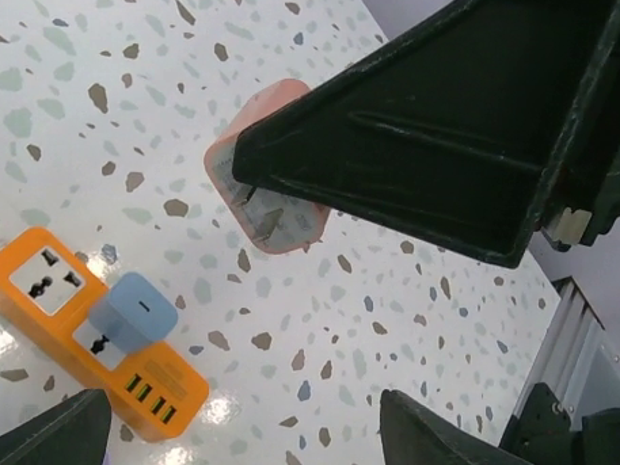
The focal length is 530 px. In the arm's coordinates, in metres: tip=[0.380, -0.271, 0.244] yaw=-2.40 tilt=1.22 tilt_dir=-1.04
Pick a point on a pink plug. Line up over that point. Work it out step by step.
Pink plug: pixel (266, 216)
Going straight down, the gripper lands at: (67, 447)
Gap right in the picture ≈ 0.005 m
Gap up in the picture ≈ 0.057 m
Picture right, in the arm's axes = (cos(yaw), sin(yaw)) = (cos(-2.40), sin(-2.40)) = (-0.737, -0.675)
Picture up, in the arm's axes = (-sin(yaw), cos(yaw)) = (0.675, -0.737)
Move = gap right × picture right + gap up × picture up = 0.005 × (-0.737, -0.675) + 0.057 × (0.675, -0.737) = (0.035, -0.045) m
New position = tip + move = (0.380, -0.271) + (0.035, -0.045) = (0.415, -0.316) m
Length of the move = √(0.035² + (-0.045)²) = 0.057 m
Already lined up (within 0.02 m)? 0.057 ≥ 0.02, so no
